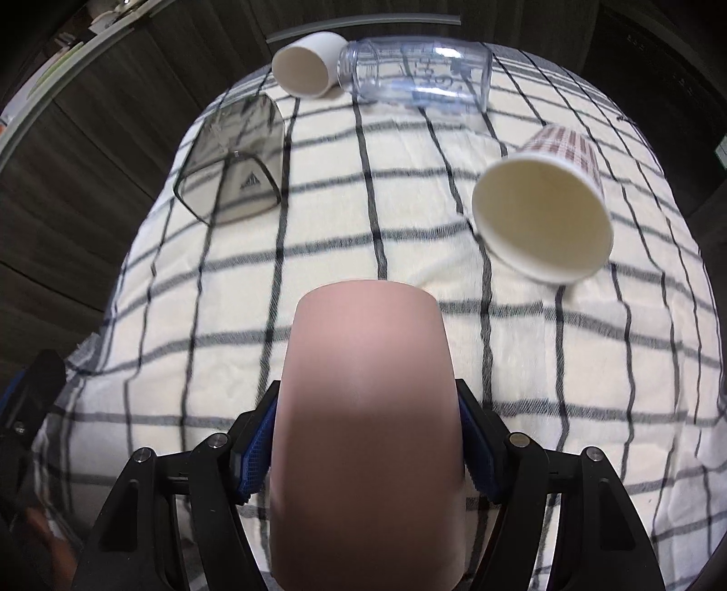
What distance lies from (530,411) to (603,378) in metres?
0.056

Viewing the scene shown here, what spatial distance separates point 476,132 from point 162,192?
0.306m

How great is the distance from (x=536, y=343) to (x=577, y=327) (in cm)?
3.1

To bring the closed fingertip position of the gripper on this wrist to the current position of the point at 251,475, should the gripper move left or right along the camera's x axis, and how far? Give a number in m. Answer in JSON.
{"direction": "left", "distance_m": 0.035}

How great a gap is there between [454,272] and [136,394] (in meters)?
0.237

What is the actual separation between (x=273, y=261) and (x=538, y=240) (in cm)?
15.4

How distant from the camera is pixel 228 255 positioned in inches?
6.78

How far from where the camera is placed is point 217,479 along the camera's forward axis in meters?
0.056

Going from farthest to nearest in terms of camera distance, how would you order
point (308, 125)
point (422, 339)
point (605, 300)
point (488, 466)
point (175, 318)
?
point (308, 125) → point (175, 318) → point (605, 300) → point (422, 339) → point (488, 466)

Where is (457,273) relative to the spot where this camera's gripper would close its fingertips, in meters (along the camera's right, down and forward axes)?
(0.048, -0.058, 0.017)

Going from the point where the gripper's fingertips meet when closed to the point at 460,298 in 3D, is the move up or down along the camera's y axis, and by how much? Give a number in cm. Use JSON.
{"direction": "up", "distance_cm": 4.4}

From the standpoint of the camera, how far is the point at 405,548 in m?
0.054

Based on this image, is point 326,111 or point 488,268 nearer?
point 488,268

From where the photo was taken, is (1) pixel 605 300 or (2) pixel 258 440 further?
(1) pixel 605 300

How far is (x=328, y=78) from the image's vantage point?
192 mm

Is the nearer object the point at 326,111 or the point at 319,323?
the point at 319,323

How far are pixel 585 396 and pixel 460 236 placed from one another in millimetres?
119

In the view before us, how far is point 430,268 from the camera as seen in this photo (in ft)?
0.491

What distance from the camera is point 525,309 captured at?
5.31 inches

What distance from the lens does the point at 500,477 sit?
6.1cm

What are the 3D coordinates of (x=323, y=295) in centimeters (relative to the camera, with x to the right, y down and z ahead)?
(-1.5, -0.6, 9.4)

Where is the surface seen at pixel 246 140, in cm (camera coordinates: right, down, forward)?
(-7.5, -10.6, 13.7)

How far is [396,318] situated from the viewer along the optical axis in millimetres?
87

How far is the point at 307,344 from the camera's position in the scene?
0.089 metres

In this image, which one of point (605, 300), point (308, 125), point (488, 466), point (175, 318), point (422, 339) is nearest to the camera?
point (488, 466)

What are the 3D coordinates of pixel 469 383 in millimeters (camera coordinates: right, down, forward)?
(50, 35, 129)

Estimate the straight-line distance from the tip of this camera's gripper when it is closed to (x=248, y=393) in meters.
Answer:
0.070
